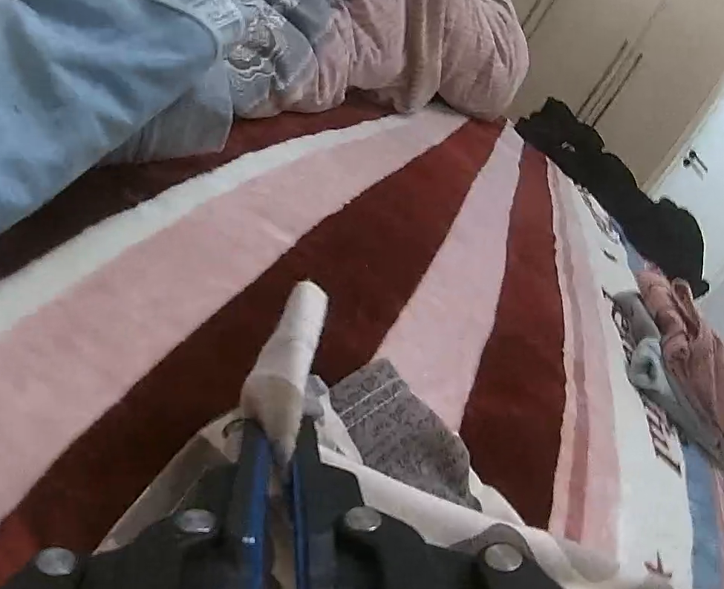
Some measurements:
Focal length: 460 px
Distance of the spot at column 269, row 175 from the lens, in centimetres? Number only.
30.9
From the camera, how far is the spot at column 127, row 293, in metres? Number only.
0.185
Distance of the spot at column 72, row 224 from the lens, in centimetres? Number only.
19.2
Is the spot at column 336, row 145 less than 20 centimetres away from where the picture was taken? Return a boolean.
false
